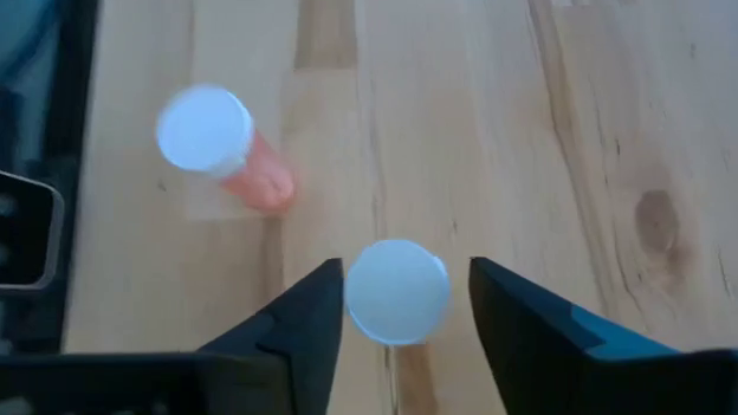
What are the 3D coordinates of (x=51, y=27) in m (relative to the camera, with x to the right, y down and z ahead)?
(-0.158, -0.089, 0.192)

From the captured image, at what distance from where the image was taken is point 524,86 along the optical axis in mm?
168

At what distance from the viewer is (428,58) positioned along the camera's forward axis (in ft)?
0.573

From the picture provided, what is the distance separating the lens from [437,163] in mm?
162

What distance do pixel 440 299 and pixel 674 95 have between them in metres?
0.150

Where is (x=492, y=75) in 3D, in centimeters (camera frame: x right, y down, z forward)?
(5.6, -6.0, 17.0)

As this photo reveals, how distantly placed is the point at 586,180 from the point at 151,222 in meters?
0.185

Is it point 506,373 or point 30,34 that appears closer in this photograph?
point 506,373

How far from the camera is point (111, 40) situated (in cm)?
19.1

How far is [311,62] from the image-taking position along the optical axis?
17.9 centimetres

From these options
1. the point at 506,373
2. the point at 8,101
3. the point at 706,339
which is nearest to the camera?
the point at 506,373

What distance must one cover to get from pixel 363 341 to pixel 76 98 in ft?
0.582

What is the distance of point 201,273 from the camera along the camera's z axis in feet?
0.521

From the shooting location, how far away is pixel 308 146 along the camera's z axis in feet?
0.553

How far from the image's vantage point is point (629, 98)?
0.534 ft

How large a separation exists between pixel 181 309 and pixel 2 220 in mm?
70

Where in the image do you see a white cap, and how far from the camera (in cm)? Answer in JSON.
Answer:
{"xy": [217, 141], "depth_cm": 11.0}

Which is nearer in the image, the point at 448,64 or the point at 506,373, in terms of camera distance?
the point at 506,373
